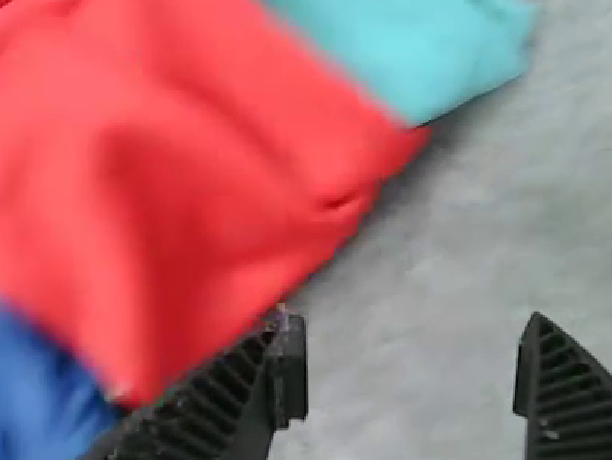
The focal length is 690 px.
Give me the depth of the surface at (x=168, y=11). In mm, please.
Somewhere near 218mm.
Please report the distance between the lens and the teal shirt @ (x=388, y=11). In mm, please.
That's 229mm.
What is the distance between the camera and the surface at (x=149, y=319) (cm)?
I'd estimate 22.1cm.
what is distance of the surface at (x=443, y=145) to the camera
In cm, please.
About 25.7cm from the camera.
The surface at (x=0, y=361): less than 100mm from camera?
no
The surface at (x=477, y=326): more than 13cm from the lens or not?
yes
